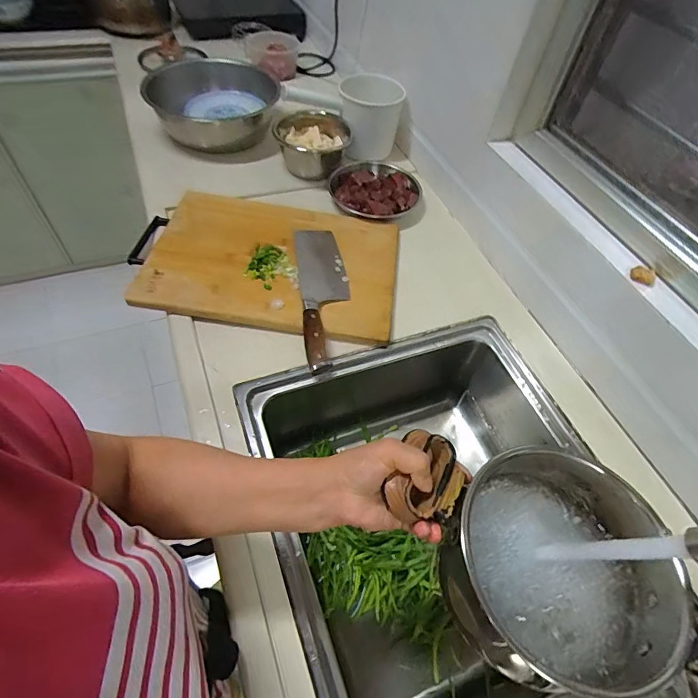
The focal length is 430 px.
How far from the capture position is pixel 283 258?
69.9 cm

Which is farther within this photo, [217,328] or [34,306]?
[34,306]

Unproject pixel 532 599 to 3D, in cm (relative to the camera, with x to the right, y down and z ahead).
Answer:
(15.7, 21.3, 36.4)

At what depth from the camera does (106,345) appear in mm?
1412

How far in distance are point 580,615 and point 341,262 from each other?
55.0 cm

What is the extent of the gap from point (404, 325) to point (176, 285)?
1.314 feet

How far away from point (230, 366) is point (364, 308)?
0.723 ft

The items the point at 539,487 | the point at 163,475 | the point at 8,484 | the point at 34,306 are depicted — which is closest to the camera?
the point at 8,484

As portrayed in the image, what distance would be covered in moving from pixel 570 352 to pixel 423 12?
28.57 inches

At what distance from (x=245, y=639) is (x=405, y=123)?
0.88m

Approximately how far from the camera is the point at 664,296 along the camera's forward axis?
0.54 metres

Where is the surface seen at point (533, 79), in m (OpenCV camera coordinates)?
(0.274, -0.400, 0.634)

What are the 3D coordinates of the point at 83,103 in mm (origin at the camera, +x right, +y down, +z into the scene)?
(-611, -564, 982)

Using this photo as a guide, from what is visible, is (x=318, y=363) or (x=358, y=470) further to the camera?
(x=318, y=363)

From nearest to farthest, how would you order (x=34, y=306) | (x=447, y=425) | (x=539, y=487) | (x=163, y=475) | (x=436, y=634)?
(x=163, y=475) < (x=539, y=487) < (x=436, y=634) < (x=447, y=425) < (x=34, y=306)

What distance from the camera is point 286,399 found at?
2.150ft

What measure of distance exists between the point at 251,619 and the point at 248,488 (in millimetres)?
177

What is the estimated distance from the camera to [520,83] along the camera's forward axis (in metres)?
0.63

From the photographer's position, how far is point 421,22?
86.5cm

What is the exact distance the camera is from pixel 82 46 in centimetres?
89.6

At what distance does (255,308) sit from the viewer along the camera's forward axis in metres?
0.64

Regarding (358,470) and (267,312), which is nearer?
(358,470)

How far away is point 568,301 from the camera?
687mm
